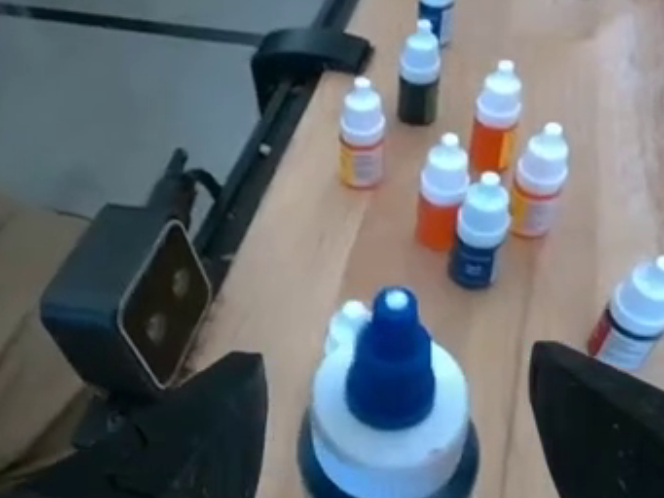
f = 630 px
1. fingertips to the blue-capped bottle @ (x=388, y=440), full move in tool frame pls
Left: 0.00 m, down: 0.01 m, back: 0.01 m
